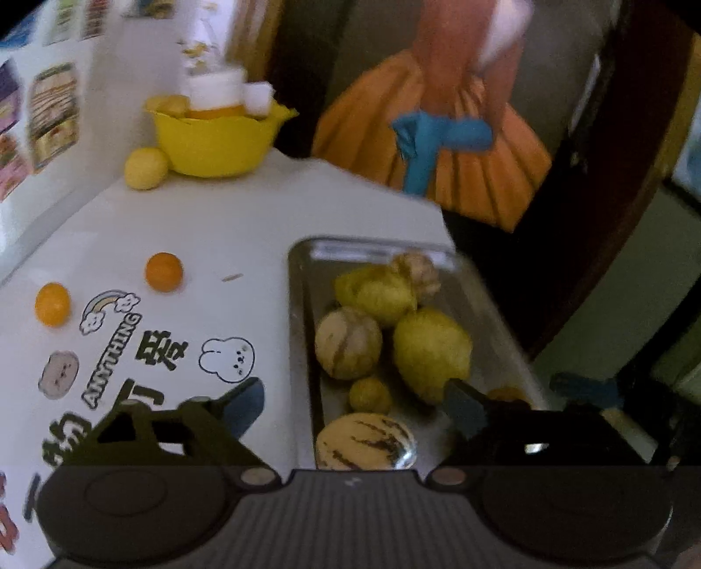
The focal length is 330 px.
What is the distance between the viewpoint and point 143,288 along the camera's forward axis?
0.761ft

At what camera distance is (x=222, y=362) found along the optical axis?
21.0 centimetres

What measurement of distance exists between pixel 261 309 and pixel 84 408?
16.0 centimetres

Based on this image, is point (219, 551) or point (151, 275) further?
point (151, 275)

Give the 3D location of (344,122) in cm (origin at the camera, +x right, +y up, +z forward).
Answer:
(-2.1, 42.0, 67.1)

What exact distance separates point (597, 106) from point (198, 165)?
93.6cm

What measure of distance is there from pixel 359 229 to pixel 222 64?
0.293 m

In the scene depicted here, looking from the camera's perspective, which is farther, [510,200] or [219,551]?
[510,200]

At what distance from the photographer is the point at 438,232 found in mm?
461

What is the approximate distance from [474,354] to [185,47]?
53.9 centimetres

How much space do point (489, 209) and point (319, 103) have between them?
20.33 inches

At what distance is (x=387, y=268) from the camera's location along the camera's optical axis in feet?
0.827

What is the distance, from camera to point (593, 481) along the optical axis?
4.6 centimetres

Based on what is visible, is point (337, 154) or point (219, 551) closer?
point (219, 551)

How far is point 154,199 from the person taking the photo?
1.071 feet

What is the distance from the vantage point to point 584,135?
618 millimetres

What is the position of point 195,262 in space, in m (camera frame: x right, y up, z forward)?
(-0.145, 0.038, 0.274)

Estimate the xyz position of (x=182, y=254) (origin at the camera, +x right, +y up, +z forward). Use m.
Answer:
(-0.162, 0.046, 0.276)

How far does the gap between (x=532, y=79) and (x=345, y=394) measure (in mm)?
808

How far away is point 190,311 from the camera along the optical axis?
0.763ft

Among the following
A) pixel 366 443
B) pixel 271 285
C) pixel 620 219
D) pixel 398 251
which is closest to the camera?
pixel 366 443

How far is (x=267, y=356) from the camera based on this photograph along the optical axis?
0.740ft

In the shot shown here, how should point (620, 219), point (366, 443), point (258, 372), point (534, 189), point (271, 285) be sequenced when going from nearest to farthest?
point (366, 443)
point (258, 372)
point (271, 285)
point (620, 219)
point (534, 189)
